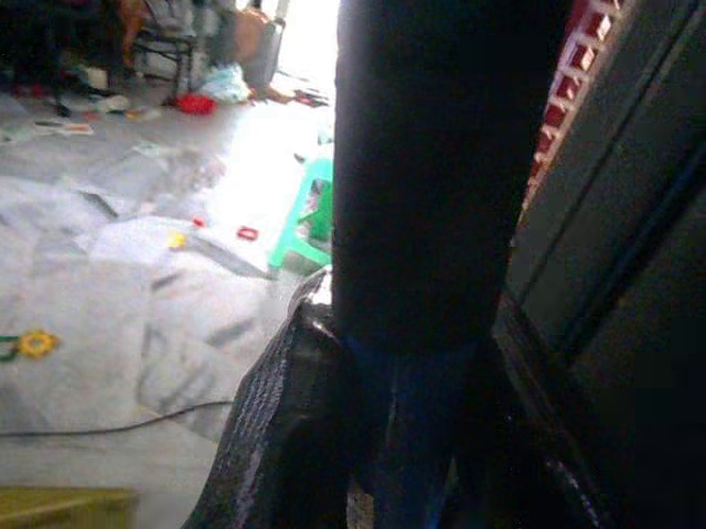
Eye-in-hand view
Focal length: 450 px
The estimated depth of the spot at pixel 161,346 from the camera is 106 centimetres.
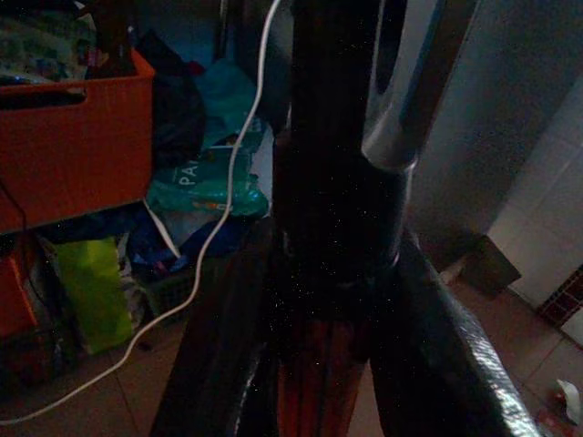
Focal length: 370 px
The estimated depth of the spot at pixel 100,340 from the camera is 79 centimetres.
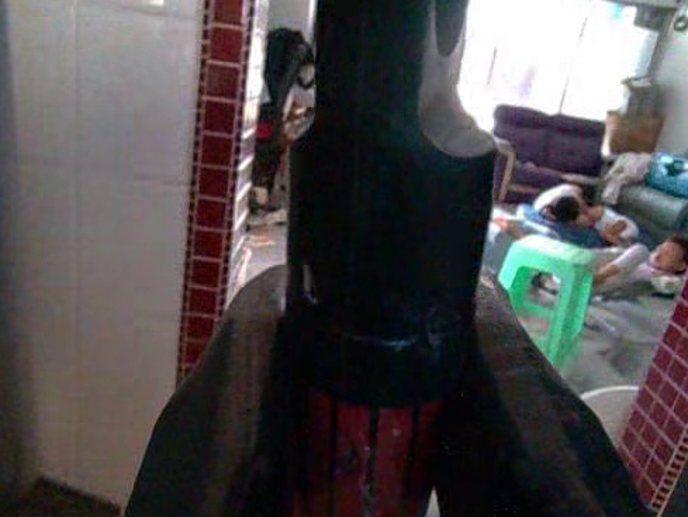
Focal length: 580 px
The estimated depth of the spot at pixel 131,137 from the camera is 82 centimetres.
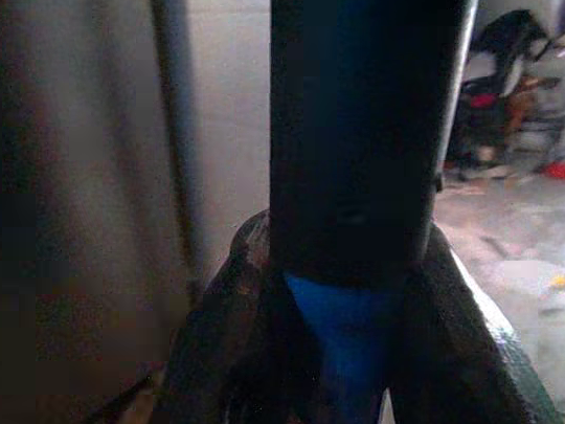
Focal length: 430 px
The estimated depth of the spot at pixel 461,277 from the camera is 7 centimetres.
